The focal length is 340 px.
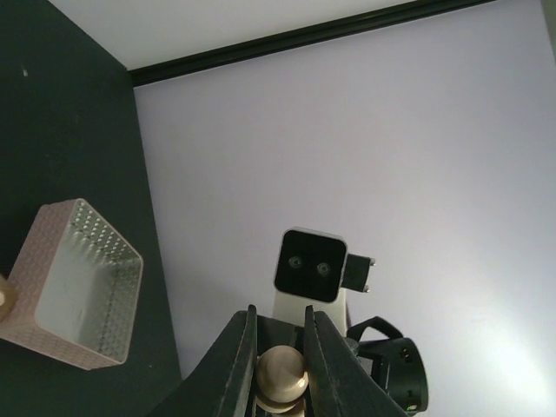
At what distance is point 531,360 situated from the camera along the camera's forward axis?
696mm

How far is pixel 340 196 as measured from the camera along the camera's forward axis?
0.762m

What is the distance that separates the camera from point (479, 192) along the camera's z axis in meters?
0.730

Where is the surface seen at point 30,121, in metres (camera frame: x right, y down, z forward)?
(-0.329, -0.118, 0.446)

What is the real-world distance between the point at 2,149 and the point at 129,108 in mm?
384

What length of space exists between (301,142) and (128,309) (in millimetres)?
492

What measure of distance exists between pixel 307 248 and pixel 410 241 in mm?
590

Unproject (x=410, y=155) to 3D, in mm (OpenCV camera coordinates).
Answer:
(289, -123, 751)

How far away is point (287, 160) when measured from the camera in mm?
780

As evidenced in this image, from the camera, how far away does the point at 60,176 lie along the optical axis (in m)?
0.483

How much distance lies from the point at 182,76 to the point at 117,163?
0.299 metres

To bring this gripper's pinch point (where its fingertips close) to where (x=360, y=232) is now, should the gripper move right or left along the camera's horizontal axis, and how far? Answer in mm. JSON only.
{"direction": "right", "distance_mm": 178}

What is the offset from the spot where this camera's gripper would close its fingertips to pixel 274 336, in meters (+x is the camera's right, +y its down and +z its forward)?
(-0.003, 0.030, 0.075)

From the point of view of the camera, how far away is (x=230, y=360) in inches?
2.48

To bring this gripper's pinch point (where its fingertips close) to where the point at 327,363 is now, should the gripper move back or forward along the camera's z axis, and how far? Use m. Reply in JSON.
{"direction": "back", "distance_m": 0.033}

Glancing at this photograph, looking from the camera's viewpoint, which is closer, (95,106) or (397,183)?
(95,106)

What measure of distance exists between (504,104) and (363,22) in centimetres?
35.9

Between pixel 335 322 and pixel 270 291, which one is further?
pixel 270 291

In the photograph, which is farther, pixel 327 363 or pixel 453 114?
pixel 453 114

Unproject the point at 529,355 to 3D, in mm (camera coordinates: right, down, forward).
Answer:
(517, 300, 698)

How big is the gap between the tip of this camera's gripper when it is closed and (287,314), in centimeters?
13.7

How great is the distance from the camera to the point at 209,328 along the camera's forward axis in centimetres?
77.1

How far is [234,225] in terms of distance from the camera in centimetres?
78.2

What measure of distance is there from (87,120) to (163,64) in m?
0.300

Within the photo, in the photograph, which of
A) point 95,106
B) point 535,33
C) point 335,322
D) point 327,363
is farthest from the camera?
point 535,33

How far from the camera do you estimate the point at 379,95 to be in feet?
2.517

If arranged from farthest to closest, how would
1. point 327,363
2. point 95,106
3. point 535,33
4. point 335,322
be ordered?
point 535,33 > point 95,106 > point 335,322 > point 327,363
